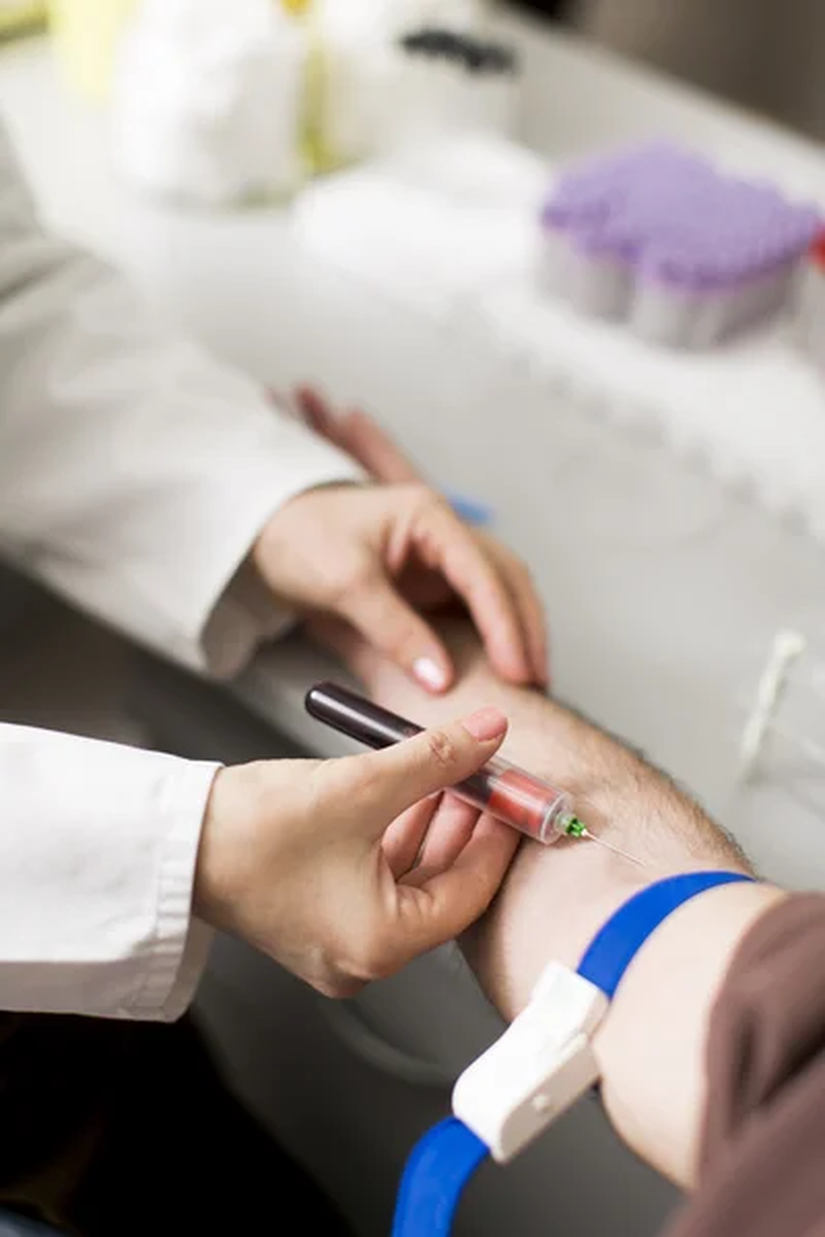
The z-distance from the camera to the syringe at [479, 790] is 60.1cm.
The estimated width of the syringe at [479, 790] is 1.6cm.
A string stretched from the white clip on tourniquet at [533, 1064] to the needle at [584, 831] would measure 10.8cm.
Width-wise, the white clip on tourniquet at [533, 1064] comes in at 2.6cm.
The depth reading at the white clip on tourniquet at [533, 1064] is 51.9cm.
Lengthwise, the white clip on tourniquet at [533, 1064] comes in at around 5.0cm.
